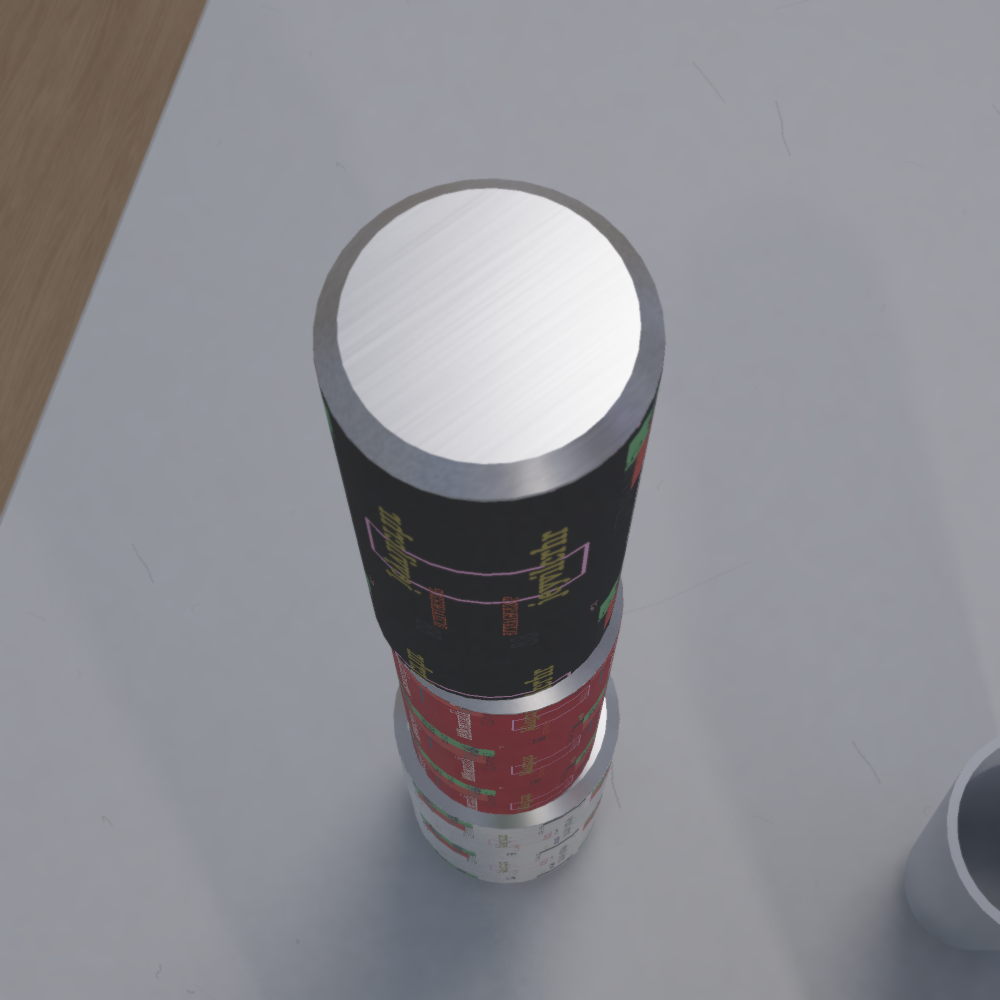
i need the depth for pixel 412,515
Answer in metres. No need to be exact.
Answer:
0.27 metres
What's the camera's distance to the can at pixel 490,425, in metres? No need to be exact.
Answer:
0.26 metres
Roughly how far is pixel 147,682 from the can at pixel 490,425 in the actual scene, in metres? No need to be exact.
Answer:
0.41 metres
What is the Euclidean distance between pixel 88,69 and pixel 481,270, in metres? No need to be exact.
Answer:
1.44 metres
Pixel 263,700 further away than pixel 88,69?
Answer:
No
Distance of pixel 934,882 from the lens, in metres? No need to be exact.
Answer:
0.56 metres
